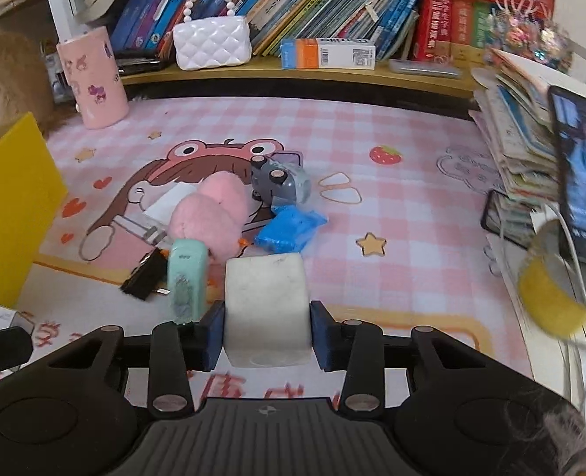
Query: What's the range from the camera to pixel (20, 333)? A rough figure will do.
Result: 109 mm
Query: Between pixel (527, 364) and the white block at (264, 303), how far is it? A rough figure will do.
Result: 204 mm
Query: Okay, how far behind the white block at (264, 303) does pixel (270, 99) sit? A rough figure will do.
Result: 336 mm
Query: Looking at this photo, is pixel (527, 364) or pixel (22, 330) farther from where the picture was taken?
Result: pixel (527, 364)
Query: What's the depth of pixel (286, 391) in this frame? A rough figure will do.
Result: 187 mm
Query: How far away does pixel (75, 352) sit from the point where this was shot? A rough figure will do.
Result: 68 mm
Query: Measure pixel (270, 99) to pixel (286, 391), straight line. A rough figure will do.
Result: 419 mm
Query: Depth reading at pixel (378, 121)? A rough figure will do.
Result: 415 mm
